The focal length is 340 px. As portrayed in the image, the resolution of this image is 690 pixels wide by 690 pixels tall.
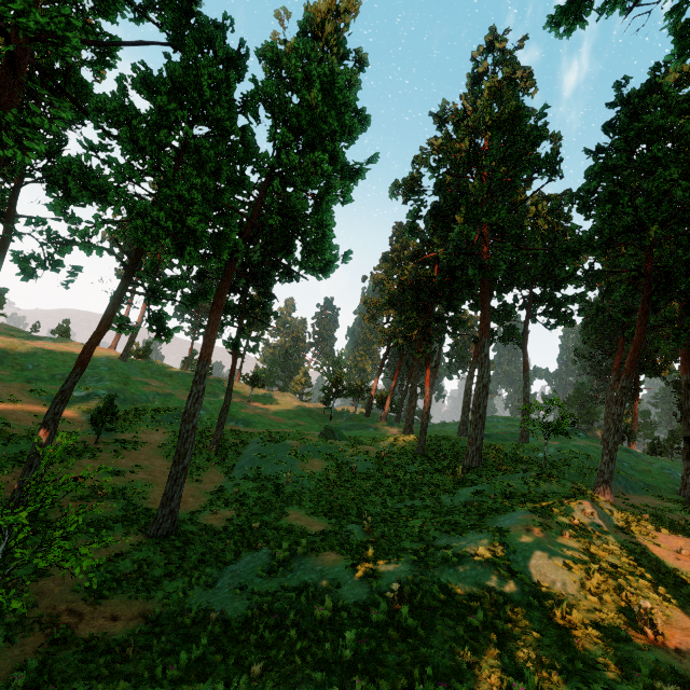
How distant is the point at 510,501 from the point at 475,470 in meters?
7.78

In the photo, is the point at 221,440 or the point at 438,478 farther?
the point at 221,440

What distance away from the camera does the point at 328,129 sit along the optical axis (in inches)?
698

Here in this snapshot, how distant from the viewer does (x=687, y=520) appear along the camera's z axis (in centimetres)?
2197

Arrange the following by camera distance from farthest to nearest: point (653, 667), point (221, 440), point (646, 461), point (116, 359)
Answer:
point (116, 359), point (646, 461), point (221, 440), point (653, 667)

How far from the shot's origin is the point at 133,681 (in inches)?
291

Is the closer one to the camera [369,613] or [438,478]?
[369,613]

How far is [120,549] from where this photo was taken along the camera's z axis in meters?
13.3

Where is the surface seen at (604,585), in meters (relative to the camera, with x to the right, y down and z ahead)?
(7.25, 6.73, 9.64)

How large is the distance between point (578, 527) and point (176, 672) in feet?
45.8

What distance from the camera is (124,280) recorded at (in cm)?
1636

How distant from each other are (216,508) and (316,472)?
721cm

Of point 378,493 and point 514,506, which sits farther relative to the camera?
point 378,493

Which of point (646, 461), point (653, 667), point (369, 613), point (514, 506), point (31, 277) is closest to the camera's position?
point (653, 667)

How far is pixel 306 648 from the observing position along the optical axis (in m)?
7.61

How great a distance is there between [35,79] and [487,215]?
27480mm

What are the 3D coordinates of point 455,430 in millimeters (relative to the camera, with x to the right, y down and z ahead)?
(15475, 12003, 48312)

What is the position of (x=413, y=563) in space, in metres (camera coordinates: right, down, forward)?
(2.15, 6.84, 10.81)

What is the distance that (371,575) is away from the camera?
10648 mm

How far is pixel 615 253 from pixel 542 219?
1301 centimetres

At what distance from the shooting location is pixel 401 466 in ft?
88.0

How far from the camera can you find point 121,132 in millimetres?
13625

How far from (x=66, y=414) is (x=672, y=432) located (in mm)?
91287
